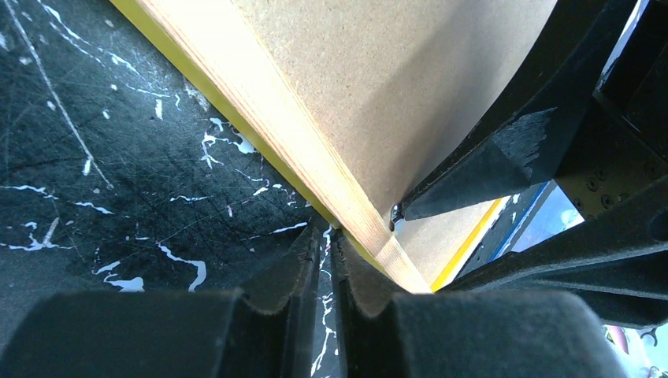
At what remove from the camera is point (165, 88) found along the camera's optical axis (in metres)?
0.09

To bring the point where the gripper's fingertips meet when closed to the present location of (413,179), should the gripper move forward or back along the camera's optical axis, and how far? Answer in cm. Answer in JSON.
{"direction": "forward", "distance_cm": 2.4}

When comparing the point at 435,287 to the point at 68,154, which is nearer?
the point at 68,154

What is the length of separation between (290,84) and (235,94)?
19 millimetres

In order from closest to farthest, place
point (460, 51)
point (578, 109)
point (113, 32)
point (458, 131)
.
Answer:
point (113, 32) < point (578, 109) < point (460, 51) < point (458, 131)

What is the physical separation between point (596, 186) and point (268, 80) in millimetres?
143

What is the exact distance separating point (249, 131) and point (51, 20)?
0.159 feet

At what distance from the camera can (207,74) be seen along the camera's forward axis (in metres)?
0.08

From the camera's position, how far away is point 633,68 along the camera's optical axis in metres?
0.12

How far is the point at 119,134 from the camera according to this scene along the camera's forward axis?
0.269 ft

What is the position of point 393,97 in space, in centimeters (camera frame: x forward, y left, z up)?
(13.6, -2.6, 3.8)

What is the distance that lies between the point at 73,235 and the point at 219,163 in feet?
0.14

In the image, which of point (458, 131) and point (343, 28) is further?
point (458, 131)

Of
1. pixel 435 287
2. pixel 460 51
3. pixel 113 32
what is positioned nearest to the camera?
pixel 113 32

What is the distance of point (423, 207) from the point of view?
0.549ft

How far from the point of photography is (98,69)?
0.241 feet

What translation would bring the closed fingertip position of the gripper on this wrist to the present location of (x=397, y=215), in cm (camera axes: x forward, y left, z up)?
(2.6, -3.8, 0.6)

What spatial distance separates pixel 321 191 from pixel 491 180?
87mm

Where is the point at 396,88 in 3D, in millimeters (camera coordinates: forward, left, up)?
(135, -27, 41)

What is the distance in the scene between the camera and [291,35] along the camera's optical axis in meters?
0.10

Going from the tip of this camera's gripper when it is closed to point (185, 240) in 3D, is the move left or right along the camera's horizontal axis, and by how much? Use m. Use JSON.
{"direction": "left", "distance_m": 0.043}

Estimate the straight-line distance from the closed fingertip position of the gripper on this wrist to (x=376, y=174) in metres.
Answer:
0.04

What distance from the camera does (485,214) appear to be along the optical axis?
27.4 centimetres

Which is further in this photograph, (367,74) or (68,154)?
(367,74)

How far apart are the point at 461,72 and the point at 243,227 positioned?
12.4 cm

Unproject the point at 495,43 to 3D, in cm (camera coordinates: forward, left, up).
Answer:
(17.1, -8.5, 7.5)

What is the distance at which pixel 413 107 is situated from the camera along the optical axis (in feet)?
0.48
